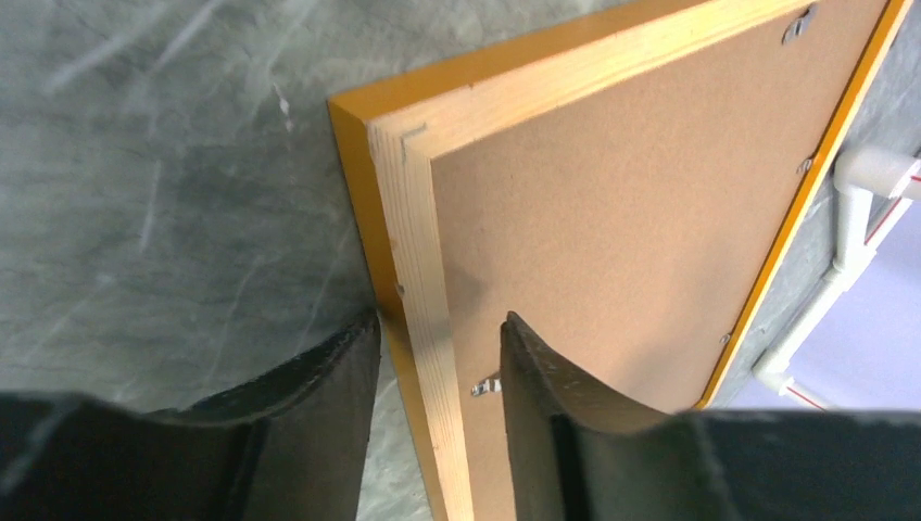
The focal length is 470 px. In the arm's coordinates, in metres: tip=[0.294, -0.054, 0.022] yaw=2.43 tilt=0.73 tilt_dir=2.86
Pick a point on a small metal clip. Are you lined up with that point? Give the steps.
Small metal clip: pixel (797, 27)
Where the gripper would land if lowered vertically: (440, 318)
Error right in the image ≈ 0.201 m
Error up in the image ≈ 0.069 m
Image right, in the arm's axes = (cos(yaw), sin(yaw)) = (cos(2.43), sin(2.43)) = (-0.757, 0.653)
Image up, in the arm's axes = (-sin(yaw), cos(yaw)) = (-0.653, -0.757)
Move = error right * image right + error up * image up = 0.201 * (-0.757, 0.653) + 0.069 * (-0.653, -0.757) = (-0.197, 0.079) m
Target = tip + move = (0.294, -0.054) + (-0.197, 0.079) = (0.097, 0.025) m
Length of the move = sqrt((-0.197)^2 + 0.079^2) = 0.212 m
Lined up (within 0.02 m)? 0.212 >= 0.02, so no
